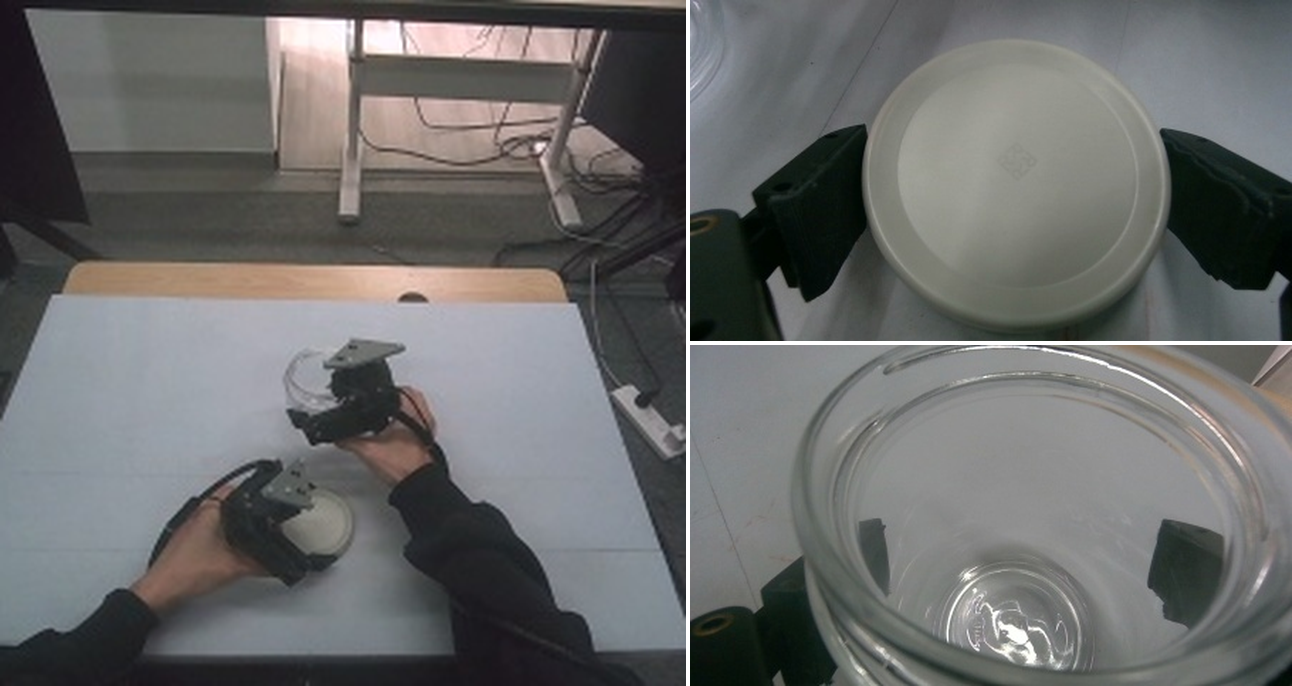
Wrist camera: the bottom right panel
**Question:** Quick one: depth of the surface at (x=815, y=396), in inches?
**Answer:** 9.4 in

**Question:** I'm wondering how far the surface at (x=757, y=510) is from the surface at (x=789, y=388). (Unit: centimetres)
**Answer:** 12.6 cm

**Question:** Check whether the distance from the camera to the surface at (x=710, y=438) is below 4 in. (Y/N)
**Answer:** N

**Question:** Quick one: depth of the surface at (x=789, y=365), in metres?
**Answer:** 0.265 m

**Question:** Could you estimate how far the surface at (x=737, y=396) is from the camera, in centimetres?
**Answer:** 23.7 cm

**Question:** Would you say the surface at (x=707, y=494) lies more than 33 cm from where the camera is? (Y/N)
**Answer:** N

